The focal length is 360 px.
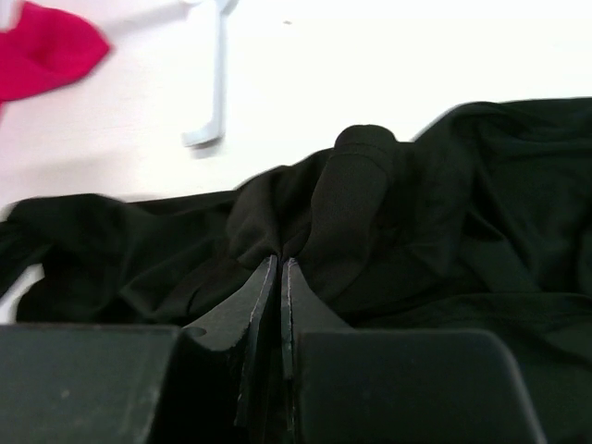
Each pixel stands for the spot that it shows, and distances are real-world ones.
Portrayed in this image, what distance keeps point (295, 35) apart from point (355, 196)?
9.81 inches

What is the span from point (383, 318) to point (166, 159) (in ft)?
0.84

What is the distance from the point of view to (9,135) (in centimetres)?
44.2

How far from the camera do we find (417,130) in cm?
29.1

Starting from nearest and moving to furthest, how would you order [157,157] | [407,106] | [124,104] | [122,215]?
[407,106], [122,215], [157,157], [124,104]

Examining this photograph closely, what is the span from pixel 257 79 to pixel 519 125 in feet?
0.75

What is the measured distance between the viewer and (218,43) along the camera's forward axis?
0.36 meters

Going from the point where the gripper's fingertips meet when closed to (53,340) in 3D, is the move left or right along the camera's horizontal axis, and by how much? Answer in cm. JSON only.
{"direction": "left", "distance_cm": 1.6}

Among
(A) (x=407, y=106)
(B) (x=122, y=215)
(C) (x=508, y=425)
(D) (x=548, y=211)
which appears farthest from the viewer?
(B) (x=122, y=215)

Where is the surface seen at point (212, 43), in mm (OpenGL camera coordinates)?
(-82, 180, -353)

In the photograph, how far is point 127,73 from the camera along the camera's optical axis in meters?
0.41

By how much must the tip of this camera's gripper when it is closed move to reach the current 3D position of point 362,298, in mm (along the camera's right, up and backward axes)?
(53, -34, -108)

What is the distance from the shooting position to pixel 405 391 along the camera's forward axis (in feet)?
0.10

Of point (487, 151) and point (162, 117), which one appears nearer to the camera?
point (487, 151)

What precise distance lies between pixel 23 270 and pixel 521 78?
40.1cm

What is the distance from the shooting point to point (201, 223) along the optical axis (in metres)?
0.31

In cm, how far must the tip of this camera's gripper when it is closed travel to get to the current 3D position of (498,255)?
15.5

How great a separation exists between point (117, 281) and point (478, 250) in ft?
0.93

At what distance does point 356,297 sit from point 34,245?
24.6 centimetres

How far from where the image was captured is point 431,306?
0.25 metres

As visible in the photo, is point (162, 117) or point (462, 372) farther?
point (162, 117)

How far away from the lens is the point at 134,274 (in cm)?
30.8

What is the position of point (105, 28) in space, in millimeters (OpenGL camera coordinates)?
(-232, 243, -437)

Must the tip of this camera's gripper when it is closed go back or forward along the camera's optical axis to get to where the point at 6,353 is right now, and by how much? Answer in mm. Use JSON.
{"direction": "back", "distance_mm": 118}

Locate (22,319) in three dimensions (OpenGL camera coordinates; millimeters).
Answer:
(-240, -81, -314)

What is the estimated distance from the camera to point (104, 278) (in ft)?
1.03
